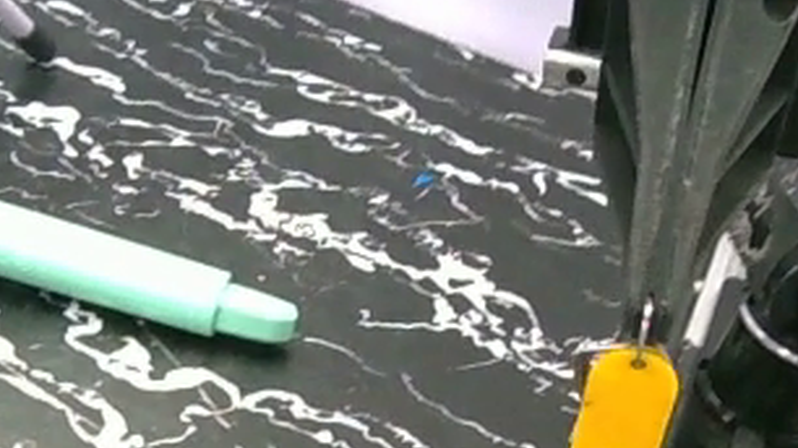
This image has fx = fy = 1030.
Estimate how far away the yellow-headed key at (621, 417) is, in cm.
25.5
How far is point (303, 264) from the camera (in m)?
0.547
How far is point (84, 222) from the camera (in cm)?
53.4
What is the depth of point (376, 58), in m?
0.713
